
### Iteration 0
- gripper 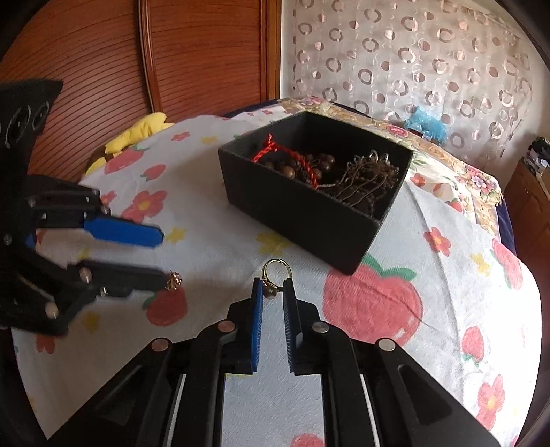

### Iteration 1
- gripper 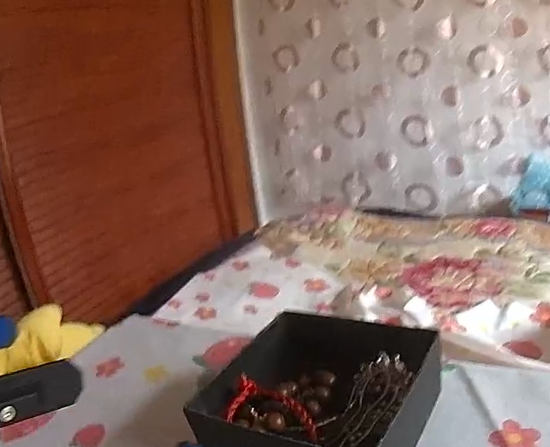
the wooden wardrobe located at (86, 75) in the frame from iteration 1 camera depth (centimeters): 102
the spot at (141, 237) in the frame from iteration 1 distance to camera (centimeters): 120
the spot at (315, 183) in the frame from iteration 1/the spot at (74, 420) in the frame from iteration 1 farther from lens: spot at (315, 183) in the frame from iteration 1
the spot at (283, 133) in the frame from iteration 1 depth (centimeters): 237
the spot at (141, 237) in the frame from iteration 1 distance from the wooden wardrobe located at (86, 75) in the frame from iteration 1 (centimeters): 45
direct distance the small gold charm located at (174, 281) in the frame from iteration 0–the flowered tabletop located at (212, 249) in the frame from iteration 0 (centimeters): 4
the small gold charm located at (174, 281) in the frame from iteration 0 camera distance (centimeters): 13
